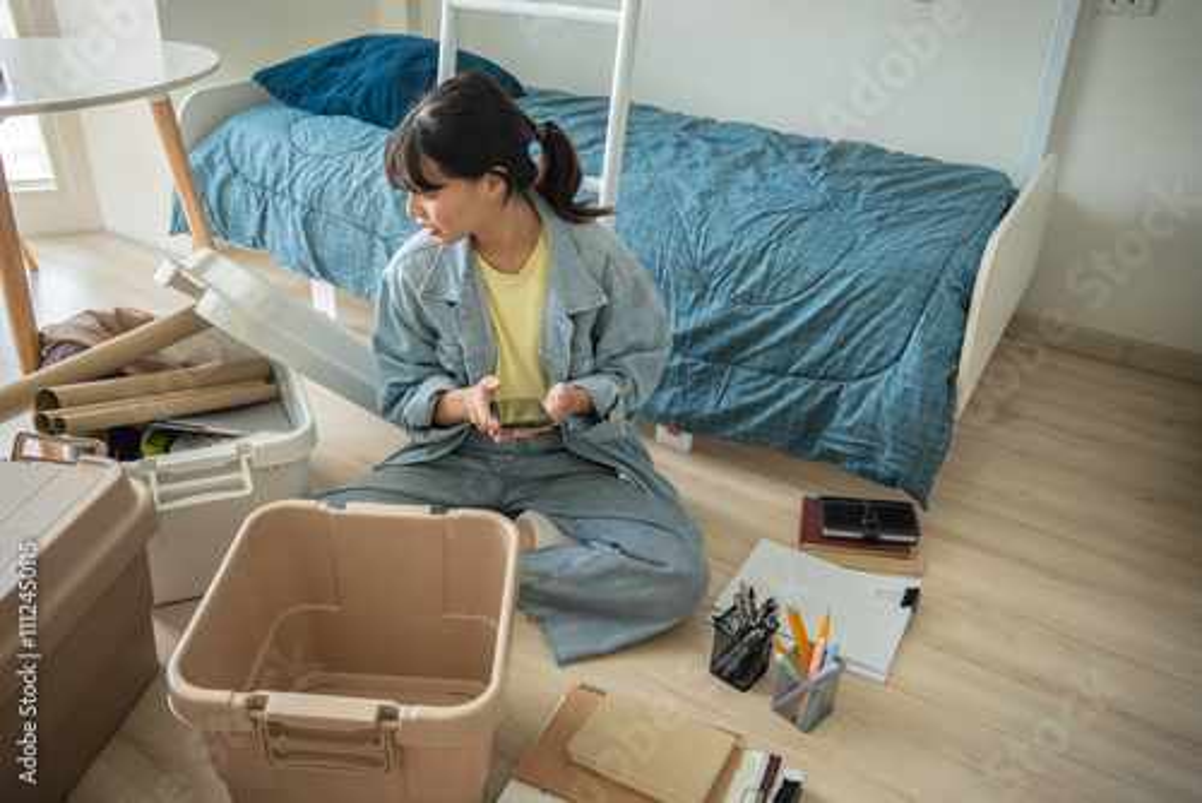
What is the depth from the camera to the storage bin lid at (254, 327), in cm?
151.5
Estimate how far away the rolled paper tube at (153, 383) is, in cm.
156.5
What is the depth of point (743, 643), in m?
1.368
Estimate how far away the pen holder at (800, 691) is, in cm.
131.3
